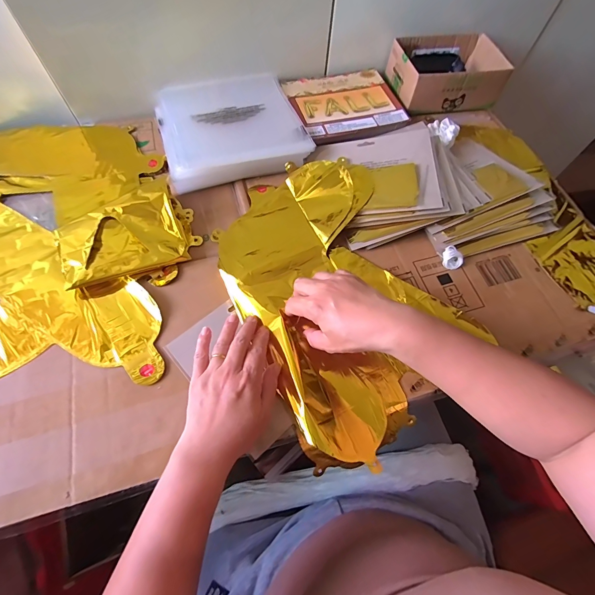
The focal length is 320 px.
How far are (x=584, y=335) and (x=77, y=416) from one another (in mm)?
639

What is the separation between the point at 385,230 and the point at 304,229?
0.381ft

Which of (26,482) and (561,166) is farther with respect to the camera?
(561,166)

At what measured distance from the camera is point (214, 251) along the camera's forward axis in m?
0.450

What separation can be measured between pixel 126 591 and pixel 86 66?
0.726 metres

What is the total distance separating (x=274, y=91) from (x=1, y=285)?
0.523 m

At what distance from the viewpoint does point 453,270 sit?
0.459 meters

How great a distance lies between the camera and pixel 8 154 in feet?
1.754

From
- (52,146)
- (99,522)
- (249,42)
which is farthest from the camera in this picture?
(99,522)

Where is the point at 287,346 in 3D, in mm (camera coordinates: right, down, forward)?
(-12, 58, 381)

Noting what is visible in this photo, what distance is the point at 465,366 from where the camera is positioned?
295 mm

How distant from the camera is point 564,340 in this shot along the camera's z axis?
429 millimetres

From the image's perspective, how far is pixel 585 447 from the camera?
268 millimetres

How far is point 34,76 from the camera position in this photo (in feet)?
1.740

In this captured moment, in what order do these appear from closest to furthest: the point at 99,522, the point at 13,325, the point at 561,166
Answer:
the point at 13,325 < the point at 99,522 < the point at 561,166

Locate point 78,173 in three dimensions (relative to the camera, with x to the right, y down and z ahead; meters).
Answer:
(-0.344, -0.195, 0.509)

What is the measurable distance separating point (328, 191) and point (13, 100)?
57.1 cm

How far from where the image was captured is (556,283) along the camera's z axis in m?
0.468

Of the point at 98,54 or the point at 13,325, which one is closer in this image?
the point at 13,325

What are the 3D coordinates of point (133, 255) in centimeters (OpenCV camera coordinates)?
(-21.3, -5.5, 42.1)

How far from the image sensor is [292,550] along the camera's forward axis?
1.310ft

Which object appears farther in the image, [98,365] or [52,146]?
[52,146]

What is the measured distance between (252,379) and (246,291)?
0.125 metres
